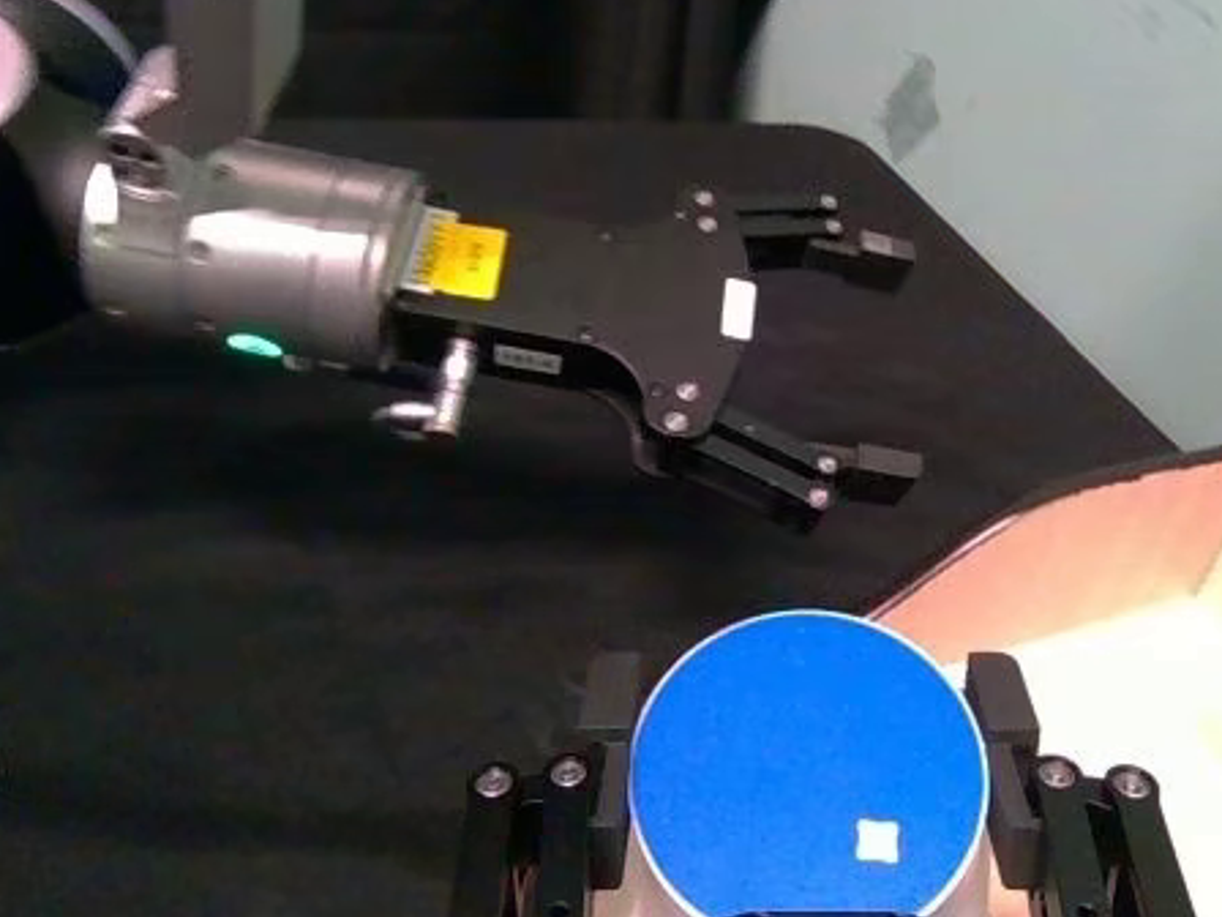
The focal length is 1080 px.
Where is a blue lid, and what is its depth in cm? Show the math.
Pixel: (806, 749)
Endpoints: (633, 768), (982, 759)
Size in the image = sqrt((982 - 633)**2 + (768 - 759)**2) = 349 px
True size ~ 4.6 cm
Distance = focal length * true size / size in the image = 1080 * 4.6 / 349 = 14.2 cm
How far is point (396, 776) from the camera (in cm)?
31.8
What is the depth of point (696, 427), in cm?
28.0
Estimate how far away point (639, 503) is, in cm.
43.4
